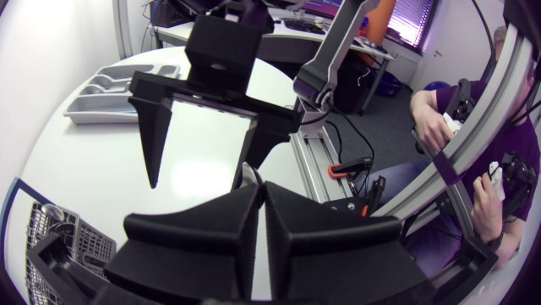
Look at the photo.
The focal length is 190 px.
The z-distance from the camera to the grey drawer organizer near [118, 87] is 520 millimetres.
The segment joining the grey drawer organizer near [118, 87] and the spot at [160, 105] has a length of 595 millimetres.
The estimated depth of the spot at [160, 105] from the camera is 135 millimetres.
From the lens, the spot at [153, 178] is about 148 millimetres away.
The actual distance between the spot at [206, 265] and the spot at [366, 258] is close to 37 millimetres.
Along the camera's viewing axis, the spot at [400, 83] is 2193 millimetres out.
The spot at [206, 265] lies at roughly 34 millimetres from the camera.
The scene depth at the spot at [223, 158] is 402 millimetres.
